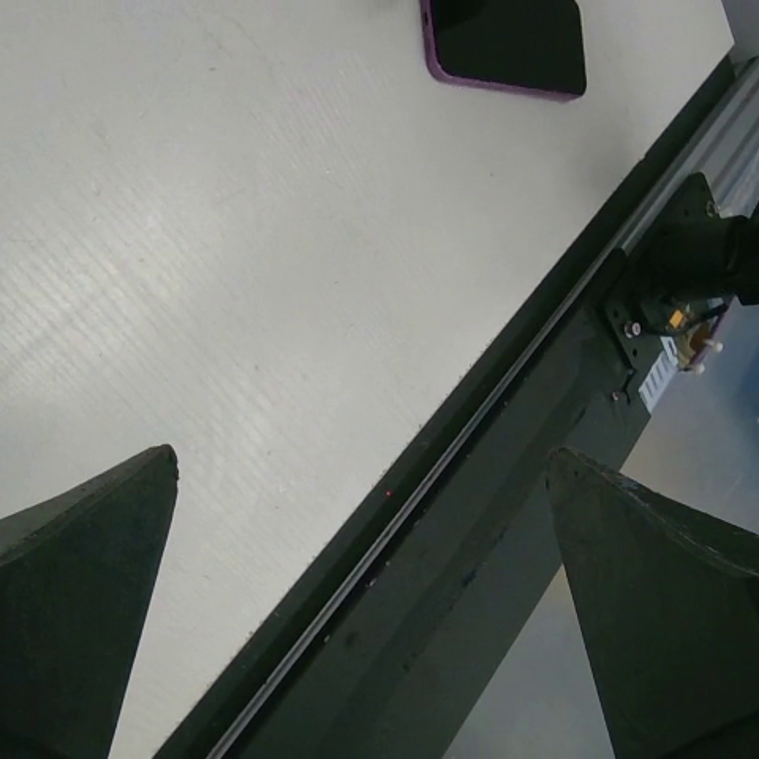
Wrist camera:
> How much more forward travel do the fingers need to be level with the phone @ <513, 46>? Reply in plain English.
Roughly 356 millimeters.
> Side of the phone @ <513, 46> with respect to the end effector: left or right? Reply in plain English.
right
